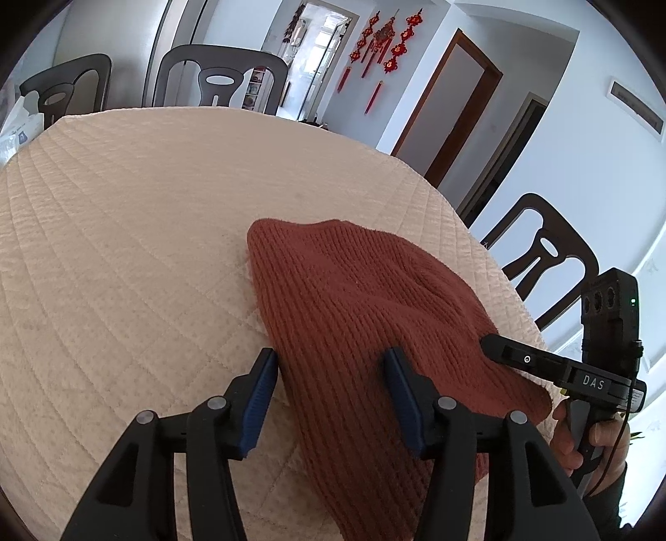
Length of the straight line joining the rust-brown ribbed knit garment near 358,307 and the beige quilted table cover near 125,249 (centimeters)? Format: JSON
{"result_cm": 16.9}
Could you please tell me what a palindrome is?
A palindrome is a word or phrase that reads the same forwards and backwards, such as "level".
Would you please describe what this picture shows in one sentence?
A reddish-brown ribbed cloth item lies on a round table with a beige quilted cover, with black gripper jaws in front, a hand holding another device on the right, and dark chairs and doorways behind.
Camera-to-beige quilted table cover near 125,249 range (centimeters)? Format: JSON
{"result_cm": 14.2}
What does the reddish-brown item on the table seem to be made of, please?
Ribbed knit fabric
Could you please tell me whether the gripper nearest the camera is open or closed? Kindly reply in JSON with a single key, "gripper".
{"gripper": "open"}
